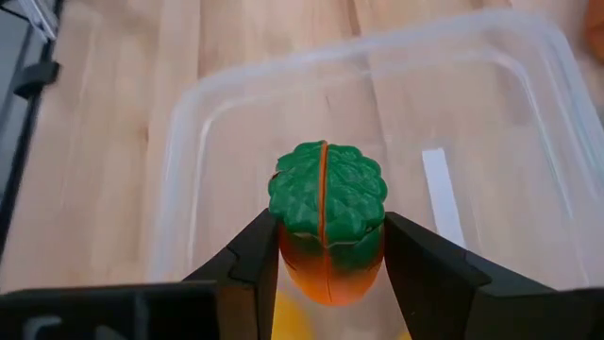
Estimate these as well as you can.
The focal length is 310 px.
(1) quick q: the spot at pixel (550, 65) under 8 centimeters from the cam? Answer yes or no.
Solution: no
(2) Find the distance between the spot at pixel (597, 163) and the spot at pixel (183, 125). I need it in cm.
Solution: 26.2 centimeters
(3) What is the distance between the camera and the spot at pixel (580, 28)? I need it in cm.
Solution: 17.4 centimeters
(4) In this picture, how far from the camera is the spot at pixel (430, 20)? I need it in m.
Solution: 0.206 meters
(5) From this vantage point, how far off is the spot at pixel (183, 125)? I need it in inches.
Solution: 9.7 inches
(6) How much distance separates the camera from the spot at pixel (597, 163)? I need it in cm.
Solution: 15.2 centimeters
